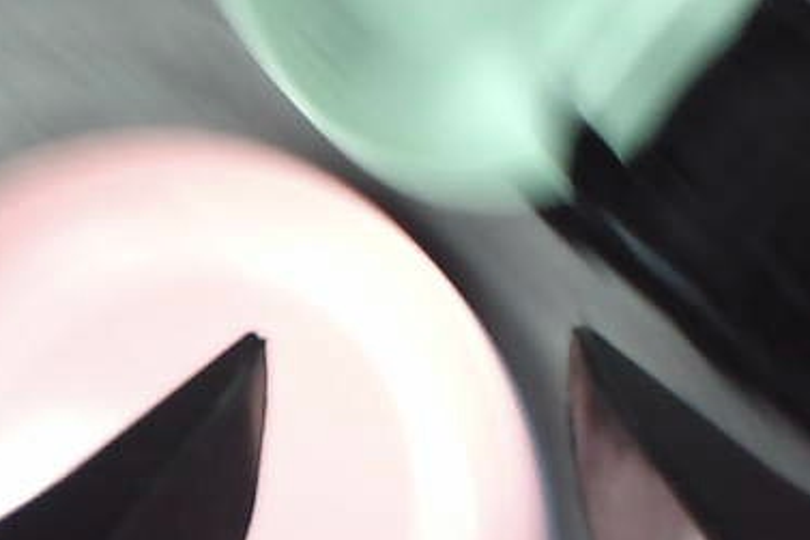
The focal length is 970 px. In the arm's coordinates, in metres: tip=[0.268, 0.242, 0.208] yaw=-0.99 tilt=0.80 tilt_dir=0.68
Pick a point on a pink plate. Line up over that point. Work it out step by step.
Pink plate: at (80, 282)
Where the gripper would land: (469, 476)
Error right in the picture ≈ -0.124 m
Error up in the picture ≈ 0.059 m
Picture right, in the arm's axes = (cos(yaw), sin(yaw)) = (cos(-0.99), sin(-0.99)) = (0.549, -0.836)
Picture up, in the arm's axes = (-sin(yaw), cos(yaw)) = (0.836, 0.549)
Move = error right × picture right + error up × picture up = -0.124 × (0.549, -0.836) + 0.059 × (0.836, 0.549) = (-0.019, 0.136) m
Target = tip + move = (0.268, 0.242) + (-0.019, 0.136) = (0.249, 0.378) m
Length of the move = √((-0.019)² + 0.136²) = 0.137 m
Lined up to begin with (within 0.02 m)? 0.137 ≥ 0.02, so no
